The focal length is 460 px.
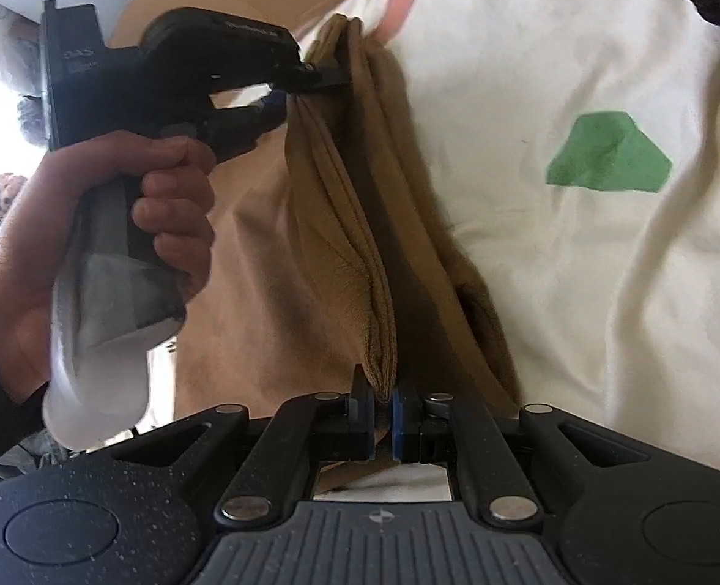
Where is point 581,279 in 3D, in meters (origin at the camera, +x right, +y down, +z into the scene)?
(0.081, -0.004, 0.153)

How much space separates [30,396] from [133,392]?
6.1cm

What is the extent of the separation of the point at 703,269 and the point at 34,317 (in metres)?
0.259

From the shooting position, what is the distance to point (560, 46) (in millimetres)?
183

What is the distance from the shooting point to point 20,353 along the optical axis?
0.158 m

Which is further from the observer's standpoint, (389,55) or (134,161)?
(389,55)

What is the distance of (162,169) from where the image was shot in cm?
18.8

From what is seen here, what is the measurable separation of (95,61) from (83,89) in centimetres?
1.6

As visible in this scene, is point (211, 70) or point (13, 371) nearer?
point (13, 371)

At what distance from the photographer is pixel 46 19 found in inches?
6.10

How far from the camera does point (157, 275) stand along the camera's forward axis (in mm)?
171

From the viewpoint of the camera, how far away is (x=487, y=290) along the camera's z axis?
184mm

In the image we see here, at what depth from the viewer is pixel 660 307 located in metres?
0.126

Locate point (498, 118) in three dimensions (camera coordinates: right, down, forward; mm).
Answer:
(68, -86, 207)

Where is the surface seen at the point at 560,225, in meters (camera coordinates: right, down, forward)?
(0.079, -0.026, 0.166)

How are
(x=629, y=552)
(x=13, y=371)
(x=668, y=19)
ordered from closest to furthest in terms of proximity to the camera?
(x=629, y=552), (x=668, y=19), (x=13, y=371)

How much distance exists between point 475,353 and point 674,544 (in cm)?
12.8

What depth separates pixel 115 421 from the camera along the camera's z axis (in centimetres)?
15.8

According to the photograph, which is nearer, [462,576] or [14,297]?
[462,576]

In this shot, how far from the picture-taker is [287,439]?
0.259ft

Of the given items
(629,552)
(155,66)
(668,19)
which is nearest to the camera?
(629,552)

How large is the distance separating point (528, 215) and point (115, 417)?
18.8 centimetres
